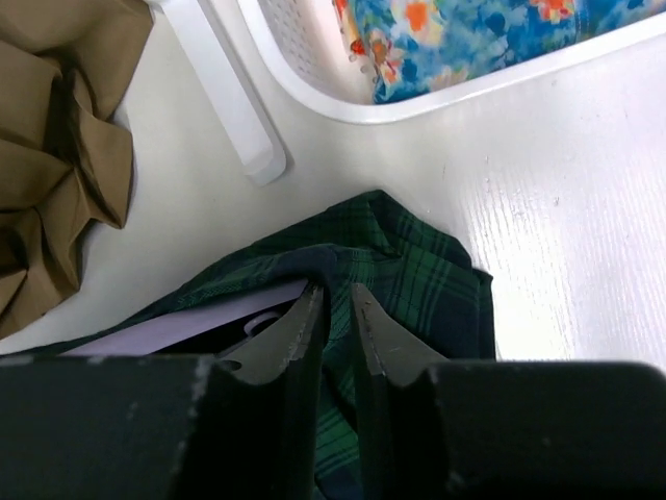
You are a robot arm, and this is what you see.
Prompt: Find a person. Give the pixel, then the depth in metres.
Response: no person in this image

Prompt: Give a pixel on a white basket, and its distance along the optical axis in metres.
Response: <303, 46>, 0.262 m

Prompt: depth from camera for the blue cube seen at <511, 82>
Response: blue cube not visible

